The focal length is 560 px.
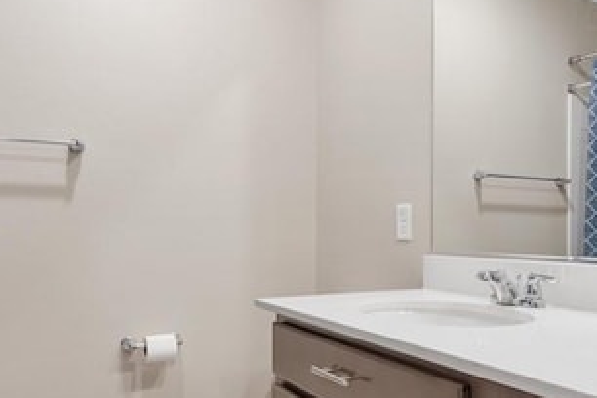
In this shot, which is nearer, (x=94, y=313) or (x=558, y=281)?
(x=558, y=281)

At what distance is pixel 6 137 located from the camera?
6.19ft

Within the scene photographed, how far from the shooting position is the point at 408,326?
1082mm

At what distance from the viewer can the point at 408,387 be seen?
921mm

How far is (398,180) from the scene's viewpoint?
1907mm

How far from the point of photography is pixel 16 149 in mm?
1912

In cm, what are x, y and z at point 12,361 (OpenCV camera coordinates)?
(-91, 53, 187)

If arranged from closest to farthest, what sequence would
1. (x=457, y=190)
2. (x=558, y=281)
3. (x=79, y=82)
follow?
1. (x=558, y=281)
2. (x=457, y=190)
3. (x=79, y=82)

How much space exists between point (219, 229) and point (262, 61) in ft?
2.29

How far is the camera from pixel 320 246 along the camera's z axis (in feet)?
7.71

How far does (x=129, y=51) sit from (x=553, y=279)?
160 cm

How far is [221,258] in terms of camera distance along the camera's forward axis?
219 cm

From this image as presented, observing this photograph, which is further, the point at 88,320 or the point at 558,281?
the point at 88,320

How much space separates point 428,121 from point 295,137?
72 centimetres

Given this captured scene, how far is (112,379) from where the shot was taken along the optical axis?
1.99m

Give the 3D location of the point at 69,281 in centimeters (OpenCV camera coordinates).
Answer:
(-77, 29, 196)

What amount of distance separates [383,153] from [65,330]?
1.24m

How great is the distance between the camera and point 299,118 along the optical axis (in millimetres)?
2380

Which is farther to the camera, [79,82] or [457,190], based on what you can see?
[79,82]

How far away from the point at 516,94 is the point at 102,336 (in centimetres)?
156

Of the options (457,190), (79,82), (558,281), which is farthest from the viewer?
(79,82)

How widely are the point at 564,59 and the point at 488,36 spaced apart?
0.92 feet

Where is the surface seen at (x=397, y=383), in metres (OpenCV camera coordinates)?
(0.17, 0.32, 0.95)
